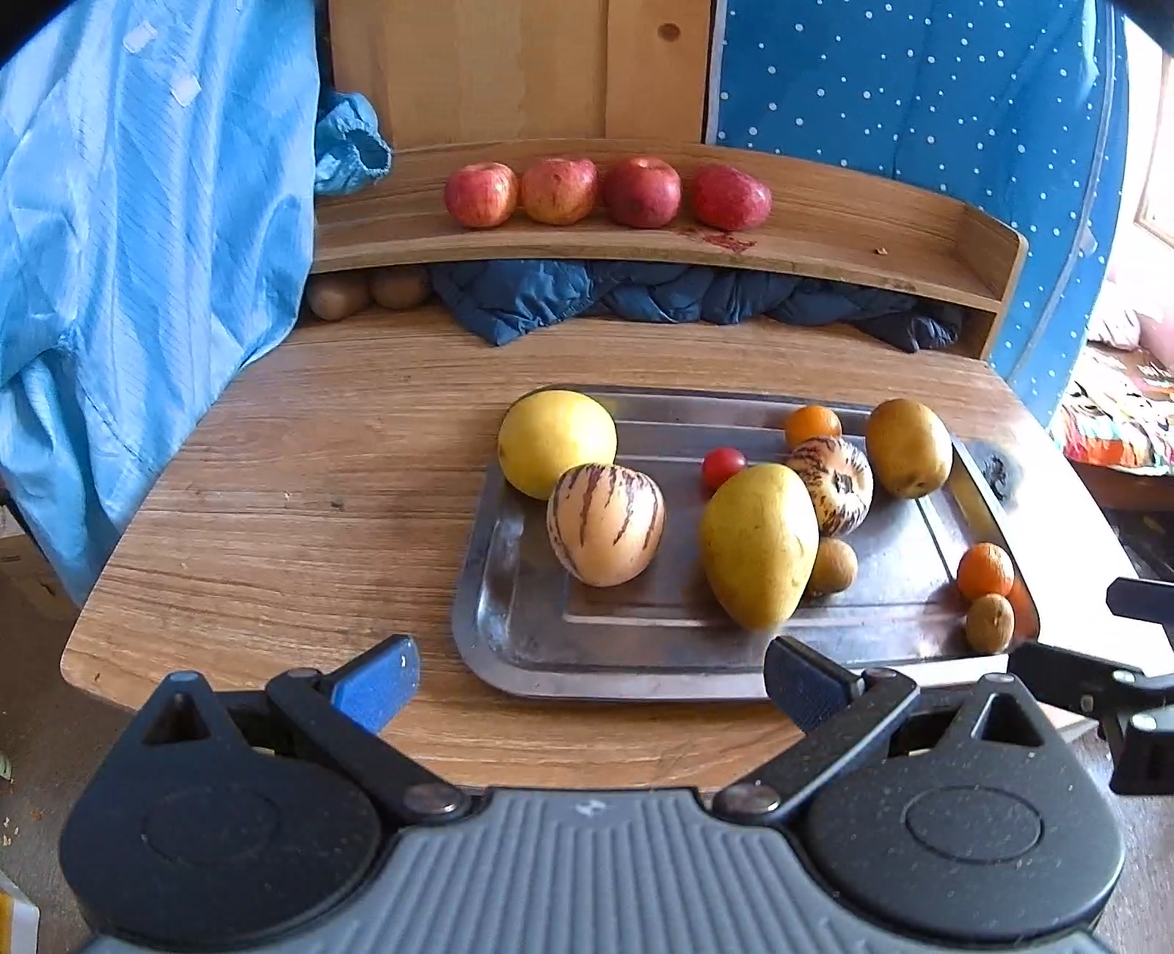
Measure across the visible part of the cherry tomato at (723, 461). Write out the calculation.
Physical size ≈ 2.5 cm
Edge pixels: (702, 478), (738, 451)
Size in pixels = √((738 - 702)² + (478 - 451)²) = 45 px
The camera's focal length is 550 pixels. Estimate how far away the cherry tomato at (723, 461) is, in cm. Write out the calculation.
Distance from the camera = focal length · physical size / size in pixels = 550 · 2.5 / 45 = 30.6 cm
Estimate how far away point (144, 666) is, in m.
0.202
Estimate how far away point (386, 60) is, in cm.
35.5
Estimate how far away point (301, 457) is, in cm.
31.3
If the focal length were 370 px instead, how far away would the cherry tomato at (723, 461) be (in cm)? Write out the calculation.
Distance from the camera = focal length · physical size / size in pixels = 370 · 2.5 / 45 = 20.6 cm
